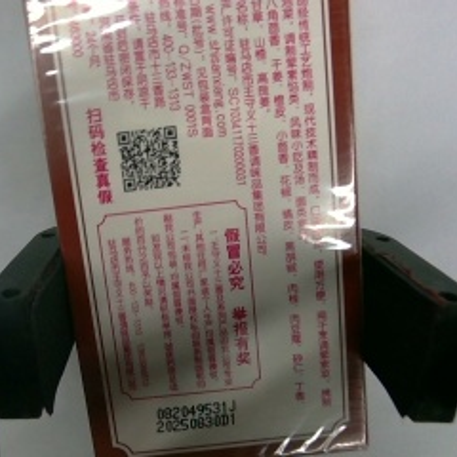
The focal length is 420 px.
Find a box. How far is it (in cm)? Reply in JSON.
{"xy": [195, 88], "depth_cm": 6.9}
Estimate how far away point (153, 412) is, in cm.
7.8
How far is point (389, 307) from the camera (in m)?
0.07
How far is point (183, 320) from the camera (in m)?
0.07
